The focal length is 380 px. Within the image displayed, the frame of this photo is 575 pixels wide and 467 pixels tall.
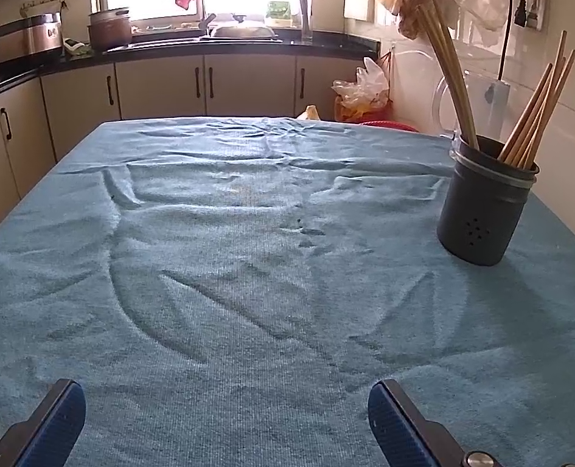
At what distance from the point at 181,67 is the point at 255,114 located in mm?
368

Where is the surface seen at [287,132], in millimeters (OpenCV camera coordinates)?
(3, -159, 575)

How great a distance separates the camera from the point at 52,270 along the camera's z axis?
25.3 centimetres

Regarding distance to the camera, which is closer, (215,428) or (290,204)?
(215,428)

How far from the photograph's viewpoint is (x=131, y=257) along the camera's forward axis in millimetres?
275

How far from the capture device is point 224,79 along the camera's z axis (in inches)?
56.26

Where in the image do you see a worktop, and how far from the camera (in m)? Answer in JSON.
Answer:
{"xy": [219, 312], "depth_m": 0.238}

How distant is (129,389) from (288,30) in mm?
2009

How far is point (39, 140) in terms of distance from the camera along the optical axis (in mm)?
1314

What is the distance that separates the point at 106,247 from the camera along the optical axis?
285 millimetres

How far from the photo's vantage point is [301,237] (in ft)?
1.06

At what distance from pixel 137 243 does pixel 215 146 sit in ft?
0.81

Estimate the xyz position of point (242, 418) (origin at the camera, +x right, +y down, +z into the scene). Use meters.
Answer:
(-0.021, 0.094, 0.174)

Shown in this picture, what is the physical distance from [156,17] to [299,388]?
84.59 inches

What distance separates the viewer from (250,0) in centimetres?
175.1

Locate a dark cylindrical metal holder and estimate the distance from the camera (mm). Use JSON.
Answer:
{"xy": [485, 206], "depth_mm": 293}

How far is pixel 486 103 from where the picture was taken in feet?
1.66

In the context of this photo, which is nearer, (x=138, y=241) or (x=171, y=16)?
(x=138, y=241)

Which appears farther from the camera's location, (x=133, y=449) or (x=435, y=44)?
(x=435, y=44)
